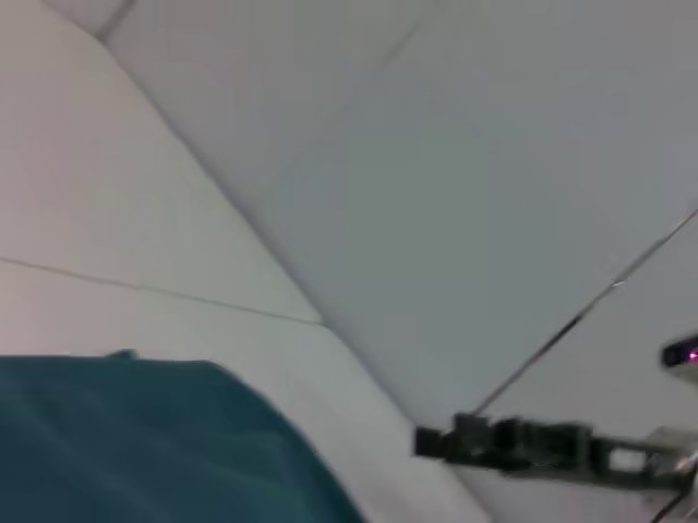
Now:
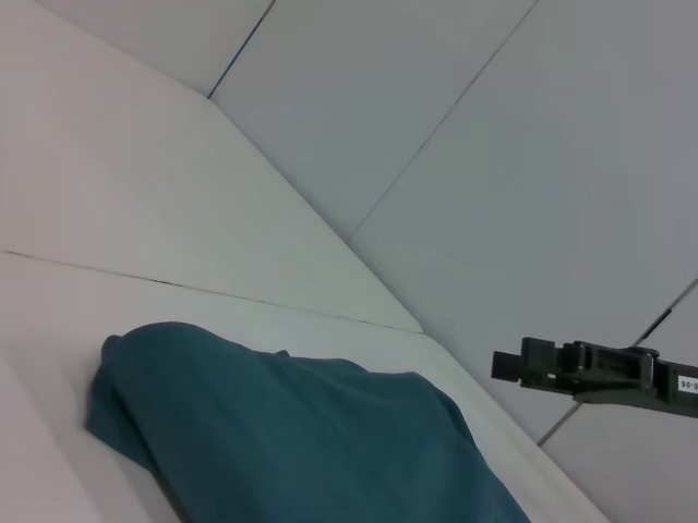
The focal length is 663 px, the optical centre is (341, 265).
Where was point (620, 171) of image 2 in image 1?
[539, 164]
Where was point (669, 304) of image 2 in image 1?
[577, 312]
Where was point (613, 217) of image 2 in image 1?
[528, 213]
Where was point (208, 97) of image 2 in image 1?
[100, 39]
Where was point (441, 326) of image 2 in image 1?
[339, 317]
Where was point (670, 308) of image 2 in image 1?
[578, 317]
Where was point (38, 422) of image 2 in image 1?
out of view
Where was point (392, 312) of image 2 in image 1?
[286, 299]
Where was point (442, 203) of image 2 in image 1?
[351, 183]
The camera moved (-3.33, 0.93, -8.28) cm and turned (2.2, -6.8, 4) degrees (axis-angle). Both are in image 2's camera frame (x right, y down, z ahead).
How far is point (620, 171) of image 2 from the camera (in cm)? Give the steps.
Match in image 1: (539, 164)
Lens distortion: small
Without the rotation = (539, 164) rotated by (-2.2, 6.8, -4) degrees = (620, 169)
Disparity in y = 169 - 171 = -2 px, too small to triangulate
Depth by eye ~ 76.9 cm
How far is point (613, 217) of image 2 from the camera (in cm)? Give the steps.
Match in image 1: (528, 213)
Lens distortion: small
Without the rotation = (528, 213) rotated by (-2.2, 6.8, -4) degrees = (612, 221)
Disparity in y = 221 - 217 = 4 px, too small to triangulate
Depth by eye ~ 76.7 cm
